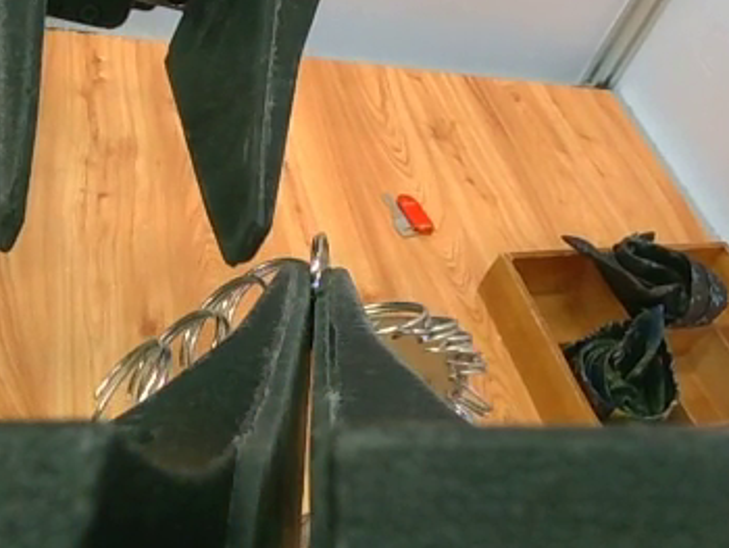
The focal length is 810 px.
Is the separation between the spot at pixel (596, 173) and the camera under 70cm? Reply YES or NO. NO
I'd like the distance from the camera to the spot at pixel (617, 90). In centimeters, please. 103.2
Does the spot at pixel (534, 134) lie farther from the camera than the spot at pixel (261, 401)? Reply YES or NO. YES
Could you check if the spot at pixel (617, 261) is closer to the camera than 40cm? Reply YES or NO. NO
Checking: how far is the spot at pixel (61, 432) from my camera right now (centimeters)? 3.4
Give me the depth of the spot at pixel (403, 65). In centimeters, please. 95.7
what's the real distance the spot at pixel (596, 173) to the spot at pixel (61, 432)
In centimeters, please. 88.7
